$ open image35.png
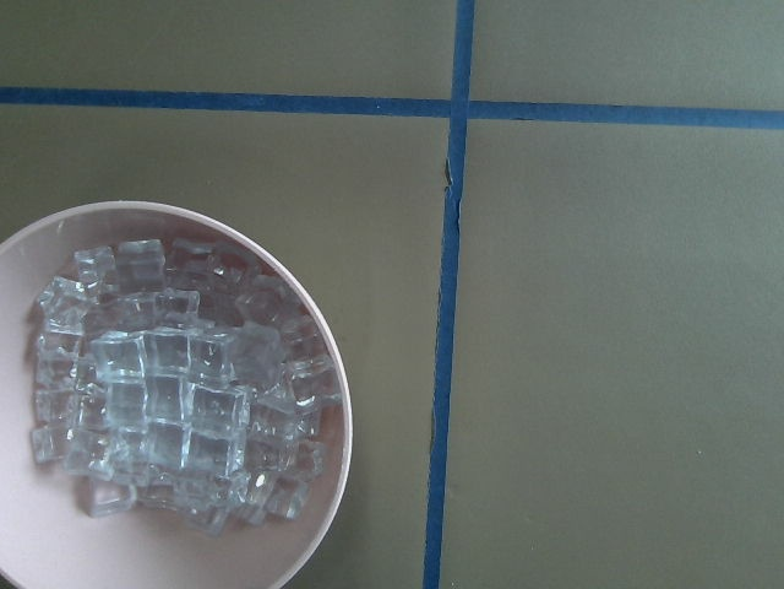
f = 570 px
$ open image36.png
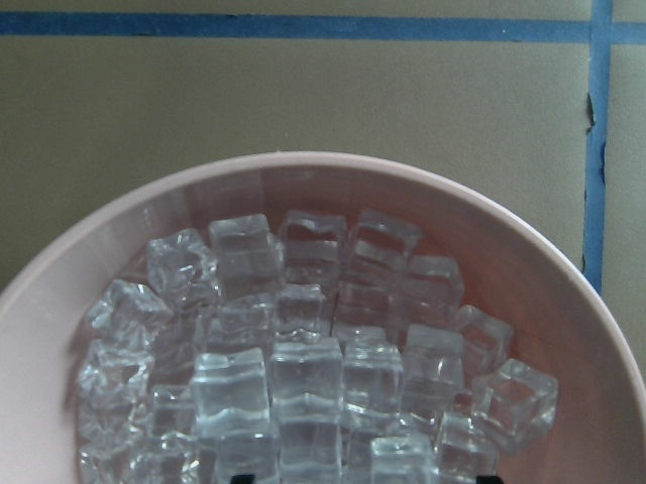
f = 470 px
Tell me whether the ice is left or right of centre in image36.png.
Right
